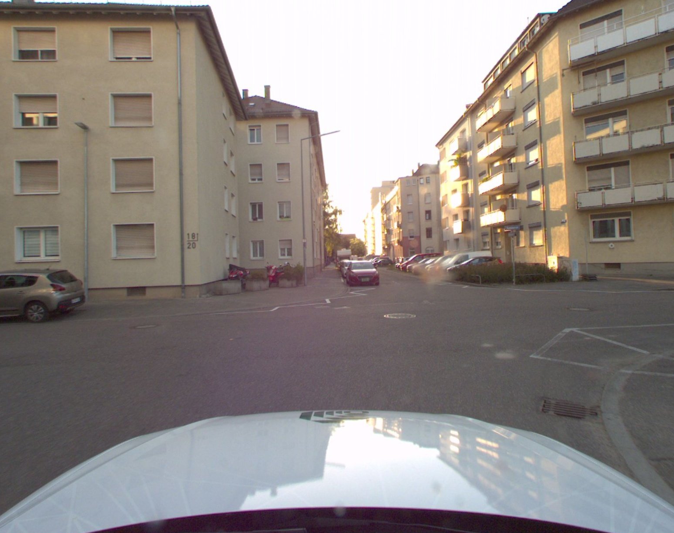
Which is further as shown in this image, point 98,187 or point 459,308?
point 98,187

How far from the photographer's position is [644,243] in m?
23.3

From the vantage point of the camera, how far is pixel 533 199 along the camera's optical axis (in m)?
30.3

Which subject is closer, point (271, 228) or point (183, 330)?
point (183, 330)

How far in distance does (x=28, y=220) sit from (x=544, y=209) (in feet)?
95.3

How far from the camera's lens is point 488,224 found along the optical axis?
118ft

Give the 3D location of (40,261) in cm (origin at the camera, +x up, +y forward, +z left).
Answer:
(21, 1752, 1248)

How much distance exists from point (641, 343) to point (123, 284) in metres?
17.1

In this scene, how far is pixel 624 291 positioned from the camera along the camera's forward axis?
1741 centimetres

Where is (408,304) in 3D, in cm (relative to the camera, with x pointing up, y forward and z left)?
(-121, 1382, -229)

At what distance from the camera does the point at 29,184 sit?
17.4 m

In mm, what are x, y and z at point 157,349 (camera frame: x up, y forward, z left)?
(-1431, 7402, 3164)

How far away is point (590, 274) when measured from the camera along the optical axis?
25167 millimetres

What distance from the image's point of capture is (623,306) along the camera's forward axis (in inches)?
456

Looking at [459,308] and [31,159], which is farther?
[31,159]

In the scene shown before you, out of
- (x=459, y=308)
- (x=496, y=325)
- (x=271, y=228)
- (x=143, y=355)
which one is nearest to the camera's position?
(x=143, y=355)

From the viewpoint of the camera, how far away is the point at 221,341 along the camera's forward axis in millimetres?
8120

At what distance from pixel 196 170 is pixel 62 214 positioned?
5775mm

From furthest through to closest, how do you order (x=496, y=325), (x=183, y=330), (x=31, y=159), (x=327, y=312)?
(x=31, y=159) → (x=327, y=312) → (x=183, y=330) → (x=496, y=325)

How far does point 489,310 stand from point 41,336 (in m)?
11.5

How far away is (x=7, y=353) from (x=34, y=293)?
622cm

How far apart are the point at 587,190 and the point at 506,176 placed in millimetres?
7733

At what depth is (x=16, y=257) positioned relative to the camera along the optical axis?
17.2 metres
